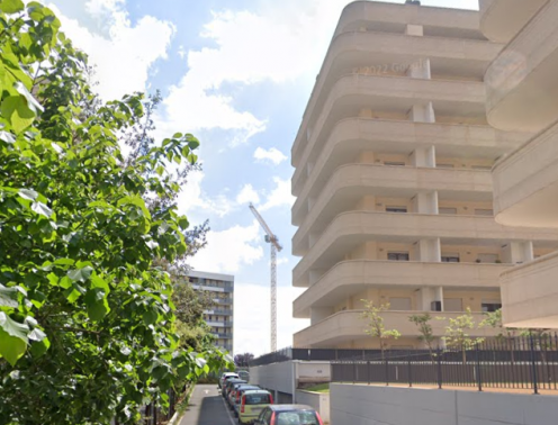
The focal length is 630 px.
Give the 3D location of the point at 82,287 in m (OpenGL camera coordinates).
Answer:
(-1.24, -0.47, -4.03)

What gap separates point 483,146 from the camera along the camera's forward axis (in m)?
42.5

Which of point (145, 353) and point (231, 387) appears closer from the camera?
point (145, 353)

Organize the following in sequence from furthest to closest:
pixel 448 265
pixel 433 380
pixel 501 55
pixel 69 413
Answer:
1. pixel 448 265
2. pixel 501 55
3. pixel 433 380
4. pixel 69 413

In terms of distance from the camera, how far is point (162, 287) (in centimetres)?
739

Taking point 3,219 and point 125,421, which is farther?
point 125,421

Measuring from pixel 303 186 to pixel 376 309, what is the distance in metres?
25.4

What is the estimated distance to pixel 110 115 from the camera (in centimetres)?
835

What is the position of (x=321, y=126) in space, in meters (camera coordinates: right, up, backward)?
(3.19, 6.51, -47.35)

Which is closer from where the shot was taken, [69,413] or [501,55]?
[69,413]

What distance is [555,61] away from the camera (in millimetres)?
17069

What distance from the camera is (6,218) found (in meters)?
5.43

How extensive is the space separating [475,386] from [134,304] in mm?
10760

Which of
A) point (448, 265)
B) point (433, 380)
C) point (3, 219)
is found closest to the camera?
point (3, 219)

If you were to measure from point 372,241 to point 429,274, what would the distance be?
14.5ft

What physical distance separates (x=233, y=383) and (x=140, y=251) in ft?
133

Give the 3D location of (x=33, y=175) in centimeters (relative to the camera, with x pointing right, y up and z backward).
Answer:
(-253, 38, -652)

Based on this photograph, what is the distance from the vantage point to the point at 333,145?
43.1 meters

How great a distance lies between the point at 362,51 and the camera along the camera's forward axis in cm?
4319

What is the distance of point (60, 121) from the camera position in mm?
7443

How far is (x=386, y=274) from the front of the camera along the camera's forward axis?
40.3 m

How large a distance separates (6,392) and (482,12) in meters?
19.4

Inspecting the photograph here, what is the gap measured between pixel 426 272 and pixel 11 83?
39149 mm
